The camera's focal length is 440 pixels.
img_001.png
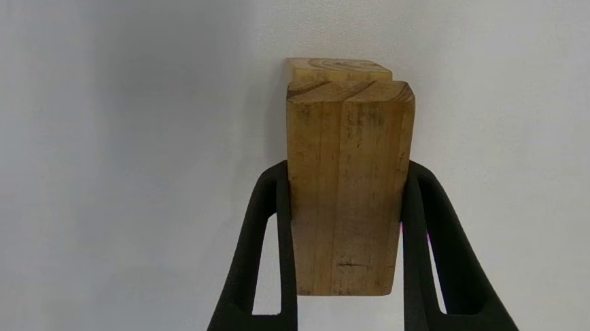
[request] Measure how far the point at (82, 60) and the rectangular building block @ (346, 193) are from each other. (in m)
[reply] ~0.113 metres.
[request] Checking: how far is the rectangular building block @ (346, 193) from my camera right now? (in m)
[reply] ~0.138 metres.
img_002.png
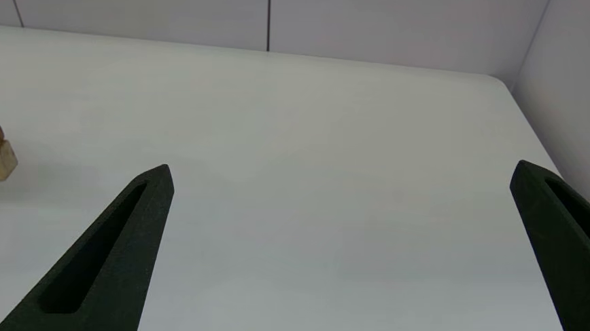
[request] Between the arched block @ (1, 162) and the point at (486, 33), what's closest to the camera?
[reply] The arched block @ (1, 162).
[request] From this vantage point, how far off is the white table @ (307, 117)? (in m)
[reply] ~0.535 metres.
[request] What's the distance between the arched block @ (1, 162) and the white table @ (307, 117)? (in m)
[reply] ~0.315 metres.
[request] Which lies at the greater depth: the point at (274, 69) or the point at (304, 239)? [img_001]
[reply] The point at (274, 69).
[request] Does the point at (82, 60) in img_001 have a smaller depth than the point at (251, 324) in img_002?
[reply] Yes.
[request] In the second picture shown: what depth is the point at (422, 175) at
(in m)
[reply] ~0.452 metres.
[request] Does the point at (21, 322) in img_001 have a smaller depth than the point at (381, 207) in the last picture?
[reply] Yes.
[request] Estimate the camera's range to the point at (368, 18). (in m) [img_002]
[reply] ~0.628 metres.
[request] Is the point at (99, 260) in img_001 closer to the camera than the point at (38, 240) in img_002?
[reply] Yes.
